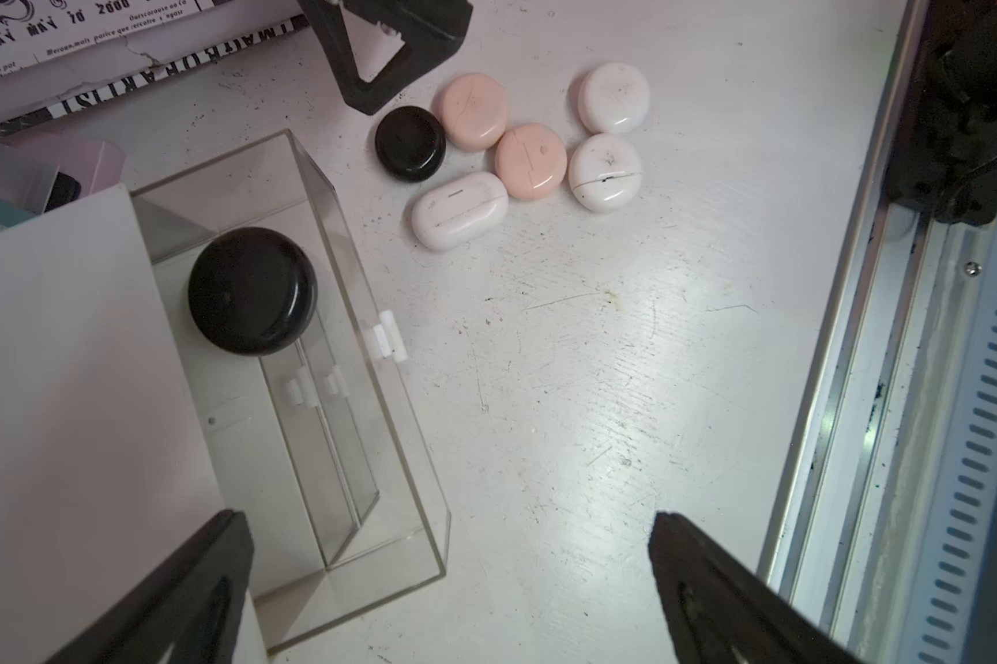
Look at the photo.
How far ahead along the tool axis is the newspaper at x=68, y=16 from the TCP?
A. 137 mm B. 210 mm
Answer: B.
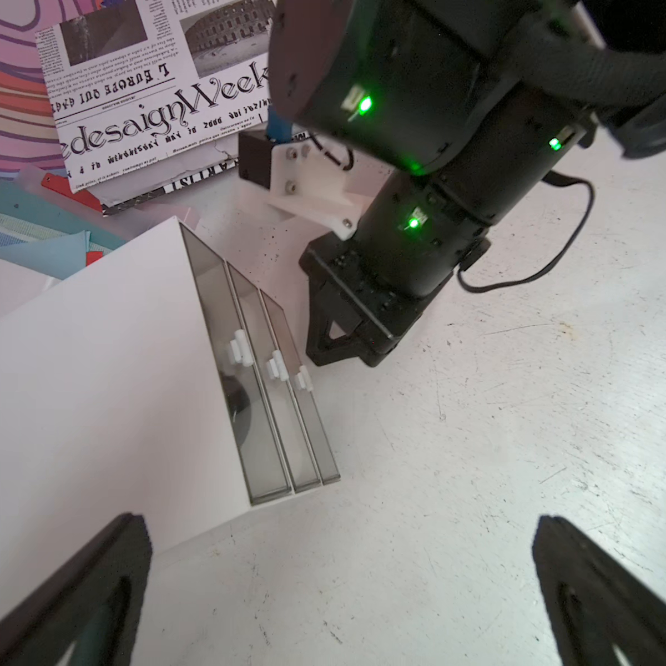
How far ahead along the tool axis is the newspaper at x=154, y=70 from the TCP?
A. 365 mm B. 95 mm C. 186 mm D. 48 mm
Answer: A.
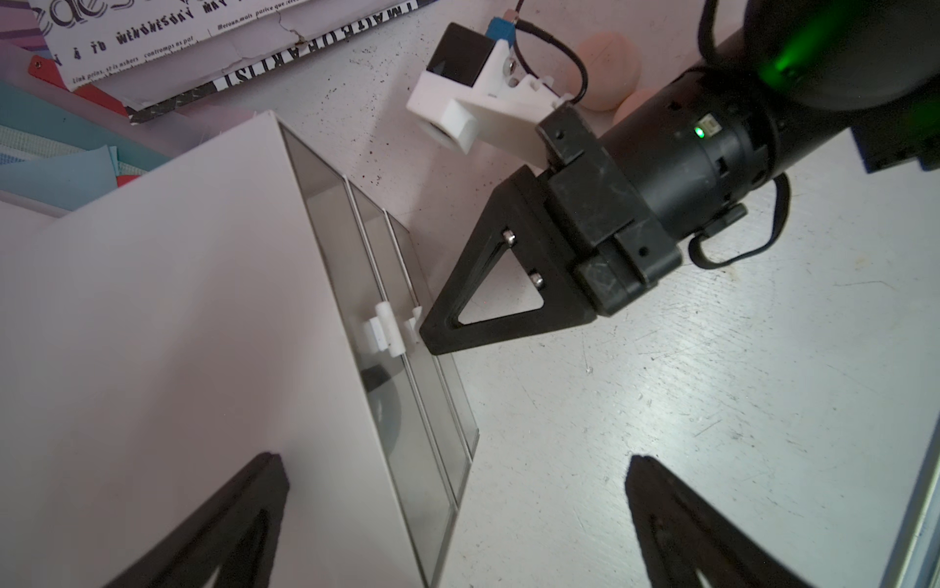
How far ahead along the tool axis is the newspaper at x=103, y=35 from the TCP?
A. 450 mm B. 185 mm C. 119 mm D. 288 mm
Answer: B.
